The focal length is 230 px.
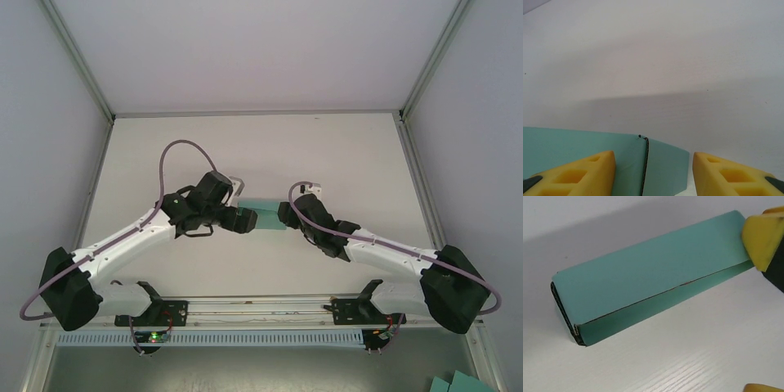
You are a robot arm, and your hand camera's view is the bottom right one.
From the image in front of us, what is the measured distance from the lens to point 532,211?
223 mm

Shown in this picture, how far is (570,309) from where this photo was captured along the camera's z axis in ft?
0.42

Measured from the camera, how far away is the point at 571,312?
0.422ft

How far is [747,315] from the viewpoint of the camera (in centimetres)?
30.9

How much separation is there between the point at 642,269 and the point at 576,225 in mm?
131

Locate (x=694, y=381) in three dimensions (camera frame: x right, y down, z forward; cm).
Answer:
(4.6, 10.0, 26.3)

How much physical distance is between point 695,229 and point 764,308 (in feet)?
0.68

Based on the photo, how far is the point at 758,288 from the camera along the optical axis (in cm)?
32.4

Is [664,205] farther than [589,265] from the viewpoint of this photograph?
Yes

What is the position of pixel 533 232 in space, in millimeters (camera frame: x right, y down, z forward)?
(-118, -61, 221)

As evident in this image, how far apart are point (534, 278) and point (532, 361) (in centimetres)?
7.9

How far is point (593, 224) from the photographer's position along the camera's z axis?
247mm

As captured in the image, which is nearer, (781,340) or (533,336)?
(533,336)

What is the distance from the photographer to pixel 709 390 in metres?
0.27

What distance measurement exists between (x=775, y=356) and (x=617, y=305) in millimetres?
269

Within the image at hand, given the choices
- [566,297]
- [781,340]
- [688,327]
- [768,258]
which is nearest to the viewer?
[566,297]

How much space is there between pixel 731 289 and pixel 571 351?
8.23 inches

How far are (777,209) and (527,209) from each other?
22.7 cm

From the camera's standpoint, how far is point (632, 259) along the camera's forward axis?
0.481 feet

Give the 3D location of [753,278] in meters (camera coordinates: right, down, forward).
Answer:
(0.132, -0.021, 0.324)

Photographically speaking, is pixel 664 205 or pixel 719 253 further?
pixel 664 205

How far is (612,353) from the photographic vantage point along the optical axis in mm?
231

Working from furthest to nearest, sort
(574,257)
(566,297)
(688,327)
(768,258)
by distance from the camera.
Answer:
(688,327), (574,257), (768,258), (566,297)
